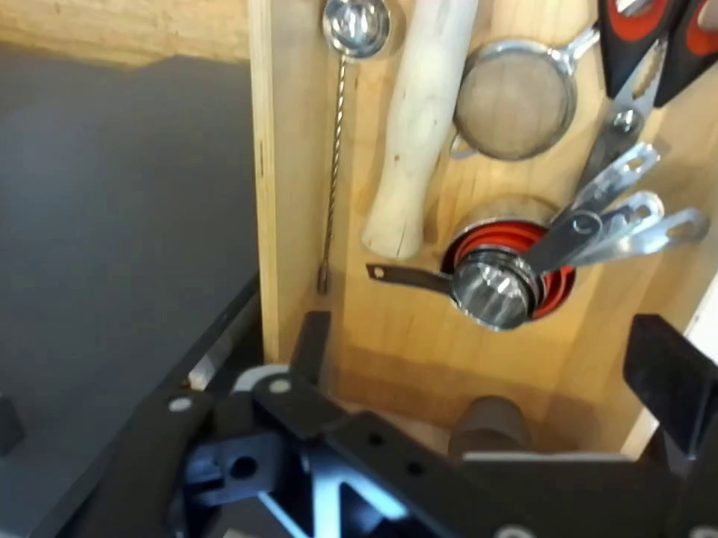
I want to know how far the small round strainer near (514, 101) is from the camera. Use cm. 33.8
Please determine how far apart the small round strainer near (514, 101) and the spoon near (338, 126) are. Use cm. 12.3
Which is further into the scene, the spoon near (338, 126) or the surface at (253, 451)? spoon near (338, 126)
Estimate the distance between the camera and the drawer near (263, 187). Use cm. 33.2
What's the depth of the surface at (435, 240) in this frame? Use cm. 41.4
